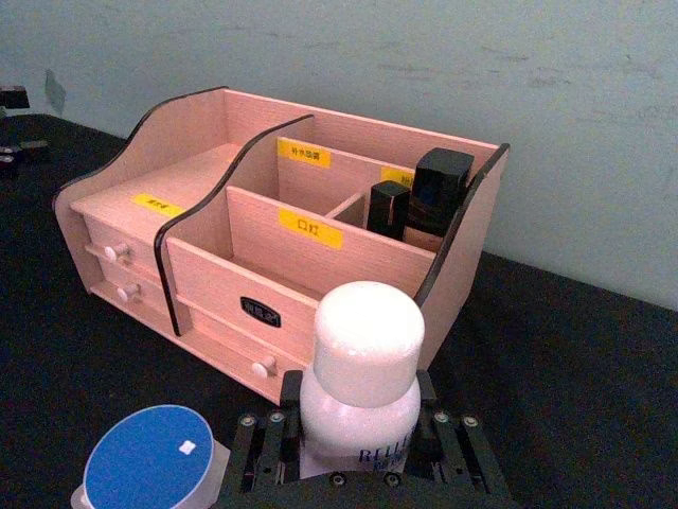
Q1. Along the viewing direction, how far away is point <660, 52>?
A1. approx. 30.1 centimeters

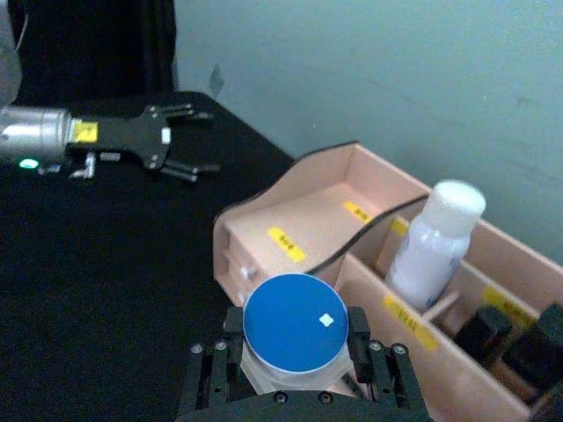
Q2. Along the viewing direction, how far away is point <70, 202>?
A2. approx. 46.4 centimeters

